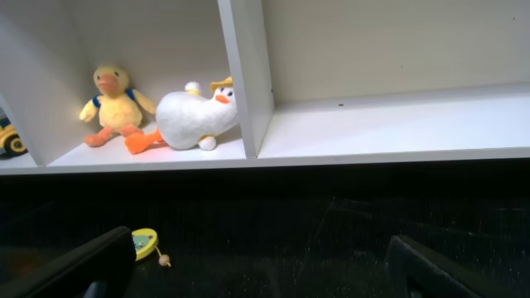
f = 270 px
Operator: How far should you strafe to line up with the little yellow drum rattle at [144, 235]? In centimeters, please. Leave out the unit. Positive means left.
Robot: 15.6
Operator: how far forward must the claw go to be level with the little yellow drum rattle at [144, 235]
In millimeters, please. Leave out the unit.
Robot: 176
